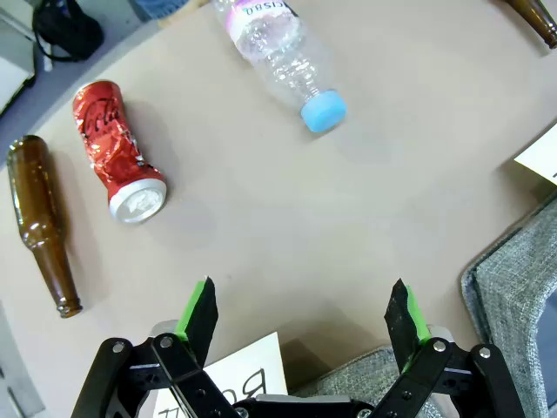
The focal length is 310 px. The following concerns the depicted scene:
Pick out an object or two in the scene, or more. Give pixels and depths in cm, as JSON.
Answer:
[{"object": "red dented can", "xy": [117, 152], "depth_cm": 23.1}]

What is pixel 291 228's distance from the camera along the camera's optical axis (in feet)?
0.781

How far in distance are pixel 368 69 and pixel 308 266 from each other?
0.560ft

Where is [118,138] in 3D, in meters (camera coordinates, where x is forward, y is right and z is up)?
(0.233, -0.140, 0.073)

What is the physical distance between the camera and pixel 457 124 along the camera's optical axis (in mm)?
225

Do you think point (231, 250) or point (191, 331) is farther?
point (231, 250)

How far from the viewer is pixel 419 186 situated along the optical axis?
8.95 inches

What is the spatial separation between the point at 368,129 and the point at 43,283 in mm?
366

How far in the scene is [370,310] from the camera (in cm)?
22.6

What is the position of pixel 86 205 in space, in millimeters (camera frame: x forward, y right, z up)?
(269, -196, 19)

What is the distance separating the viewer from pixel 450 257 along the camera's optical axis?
0.220m

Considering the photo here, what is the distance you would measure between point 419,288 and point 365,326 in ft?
0.167

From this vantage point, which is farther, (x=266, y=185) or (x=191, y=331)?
(x=266, y=185)

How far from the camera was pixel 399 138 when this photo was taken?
0.231 metres

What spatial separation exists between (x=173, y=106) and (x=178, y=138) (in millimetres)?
32

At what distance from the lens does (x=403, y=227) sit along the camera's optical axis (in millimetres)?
228

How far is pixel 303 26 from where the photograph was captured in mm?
241

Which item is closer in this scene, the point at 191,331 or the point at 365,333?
the point at 191,331
